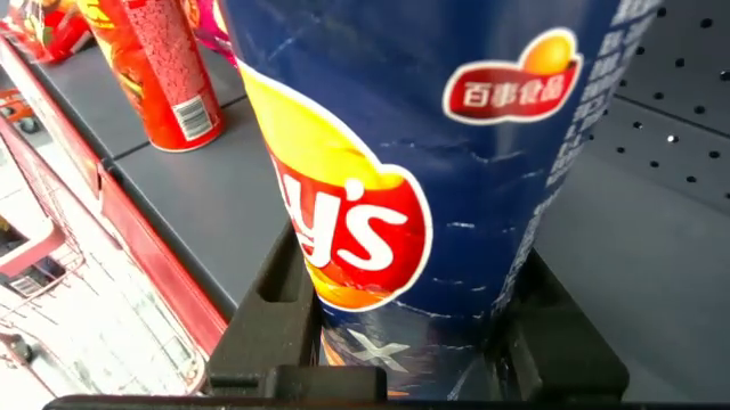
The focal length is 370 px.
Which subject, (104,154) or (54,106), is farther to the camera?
(54,106)

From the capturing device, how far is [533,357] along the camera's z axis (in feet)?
0.232

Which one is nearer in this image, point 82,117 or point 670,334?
point 670,334

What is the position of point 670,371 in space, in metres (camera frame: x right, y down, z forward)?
(0.159, 0.088, 0.195)

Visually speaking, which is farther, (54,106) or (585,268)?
(54,106)

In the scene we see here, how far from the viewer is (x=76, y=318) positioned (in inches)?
46.10

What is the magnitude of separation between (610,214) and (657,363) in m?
0.109

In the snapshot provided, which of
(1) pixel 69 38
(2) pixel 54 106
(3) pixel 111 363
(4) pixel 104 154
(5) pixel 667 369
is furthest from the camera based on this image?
(3) pixel 111 363

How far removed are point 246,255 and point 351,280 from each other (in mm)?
187

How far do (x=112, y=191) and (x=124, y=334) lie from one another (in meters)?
1.082

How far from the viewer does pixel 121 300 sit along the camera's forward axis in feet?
3.972

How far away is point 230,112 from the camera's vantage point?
35.6 centimetres

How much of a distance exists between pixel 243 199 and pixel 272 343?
0.706 feet

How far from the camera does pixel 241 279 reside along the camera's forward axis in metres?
0.227

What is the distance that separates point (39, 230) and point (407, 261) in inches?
26.02

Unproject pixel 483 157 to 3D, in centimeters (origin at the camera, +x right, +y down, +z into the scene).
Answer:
(1.5, -0.6, 4.9)

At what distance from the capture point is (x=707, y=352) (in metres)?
0.204

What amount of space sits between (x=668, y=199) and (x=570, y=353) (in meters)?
0.282

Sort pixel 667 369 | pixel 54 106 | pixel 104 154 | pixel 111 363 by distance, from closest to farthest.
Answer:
pixel 667 369 < pixel 104 154 < pixel 54 106 < pixel 111 363

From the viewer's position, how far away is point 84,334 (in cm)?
114.0

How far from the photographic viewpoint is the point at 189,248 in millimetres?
243

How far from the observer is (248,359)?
0.236 feet

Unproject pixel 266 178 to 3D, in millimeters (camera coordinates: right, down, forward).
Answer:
(-77, -20, 292)
